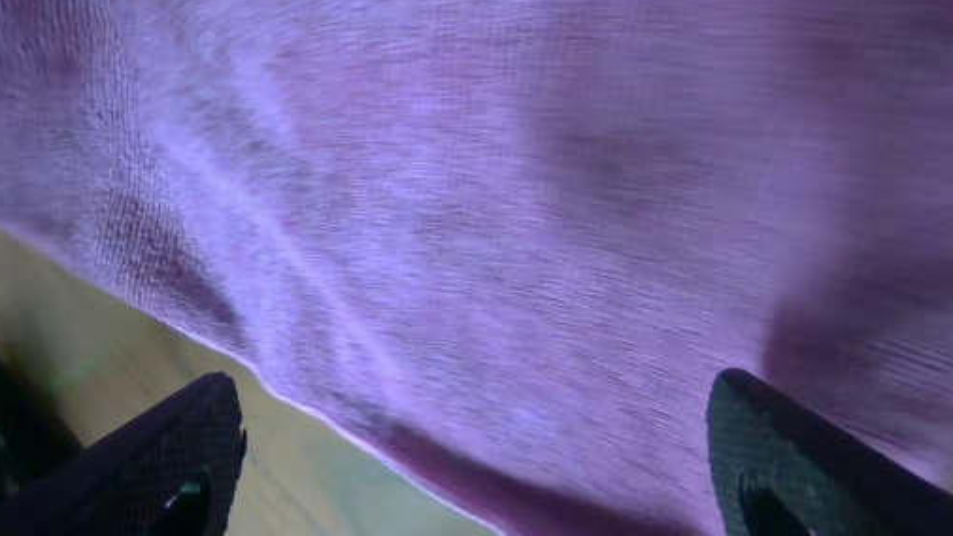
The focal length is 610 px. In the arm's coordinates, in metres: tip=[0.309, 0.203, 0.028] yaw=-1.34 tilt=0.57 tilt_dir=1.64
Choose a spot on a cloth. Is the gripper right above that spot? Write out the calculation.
Cloth: at (529, 136)
Where the gripper would land: (561, 317)
Gap right in the picture ≈ -0.009 m
Gap up in the picture ≈ 0.036 m
Picture right, in the arm's axes = (cos(yaw), sin(yaw)) = (cos(-1.34), sin(-1.34)) = (0.229, -0.973)
Picture up, in the arm's axes = (-sin(yaw), cos(yaw)) = (0.973, 0.229)
Move = gap right × picture right + gap up × picture up = -0.009 × (0.229, -0.973) + 0.036 × (0.973, 0.229) = (0.033, 0.017) m
Goal = tip + move = (0.309, 0.203) + (0.033, 0.017) = (0.342, 0.220) m
Distance to move = √(0.033² + 0.017²) = 0.037 m
Lined up (within 0.02 m)? 0.037 ≥ 0.02, so no
